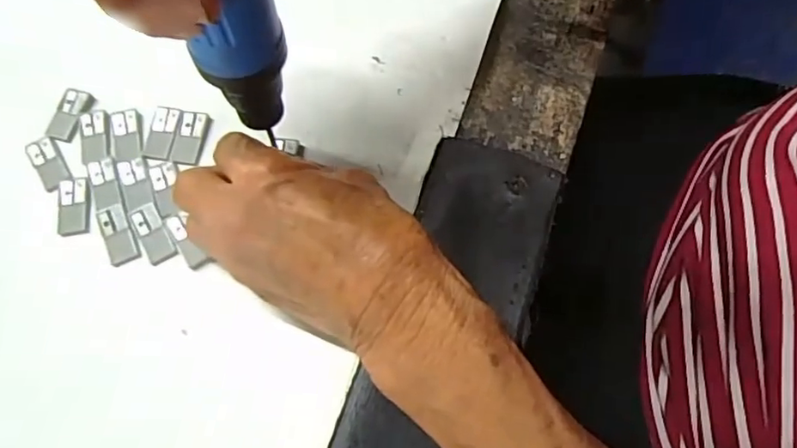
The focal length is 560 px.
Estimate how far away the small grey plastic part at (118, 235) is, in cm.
25.4
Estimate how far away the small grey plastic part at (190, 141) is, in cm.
27.5
